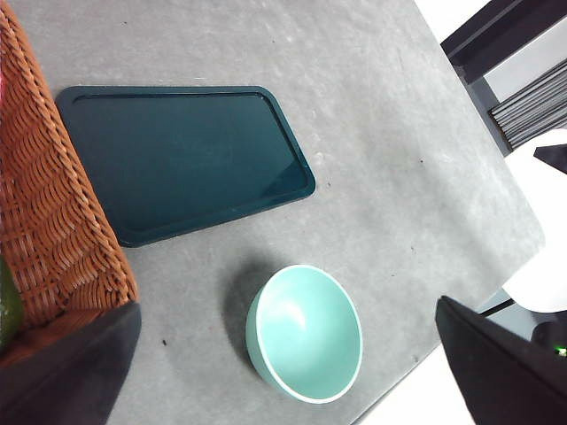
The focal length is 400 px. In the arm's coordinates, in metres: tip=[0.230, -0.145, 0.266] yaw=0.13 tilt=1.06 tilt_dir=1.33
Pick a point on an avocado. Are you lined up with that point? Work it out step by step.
Avocado: pixel (6, 305)
Going straight down, the gripper lands at: (113, 414)
Gap right in the picture ≈ -0.086 m
Gap up in the picture ≈ 0.052 m
Picture right, in the arm's axes = (cos(yaw), sin(yaw)) = (cos(0.13), sin(0.13)) = (0.992, 0.130)
Picture up, in the arm's axes = (-sin(yaw), cos(yaw)) = (-0.130, 0.992)
Move = gap right × picture right + gap up × picture up = -0.086 × (0.992, 0.130) + 0.052 × (-0.130, 0.992) = (-0.092, 0.040) m
Target = tip + move = (0.230, -0.145) + (-0.092, 0.040) = (0.138, -0.105) m
Length of the move = √((-0.092)² + 0.040²) = 0.100 m
Lined up (within 0.02 m)? 0.100 ≥ 0.02, so no
